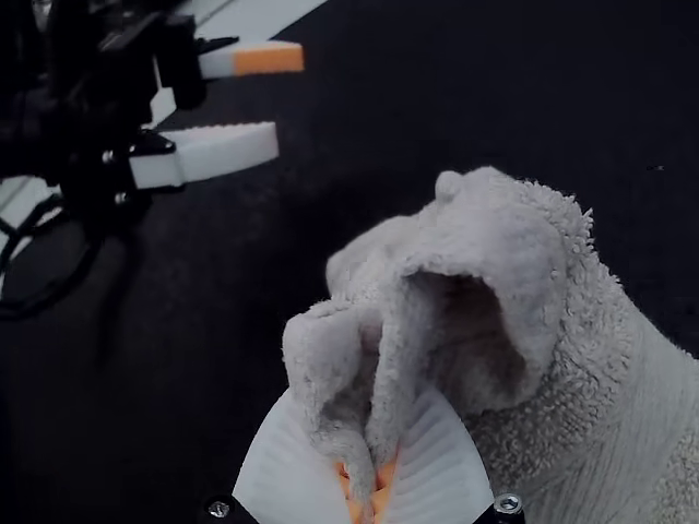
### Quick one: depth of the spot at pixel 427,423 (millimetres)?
118 mm.

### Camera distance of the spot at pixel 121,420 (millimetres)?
291 mm.

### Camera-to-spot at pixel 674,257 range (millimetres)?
197 mm.

